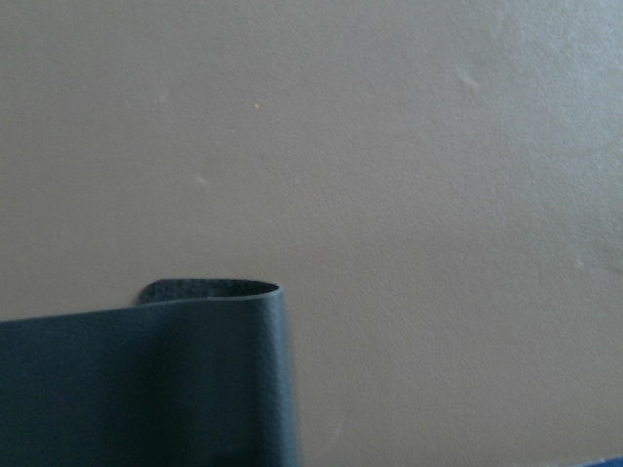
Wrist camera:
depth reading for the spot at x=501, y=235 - 0.15 metres
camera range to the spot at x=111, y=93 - 0.15 metres
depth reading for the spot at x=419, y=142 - 0.15 metres
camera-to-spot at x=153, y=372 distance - 0.15 metres
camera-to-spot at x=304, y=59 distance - 0.15 metres
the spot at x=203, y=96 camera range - 0.15 metres
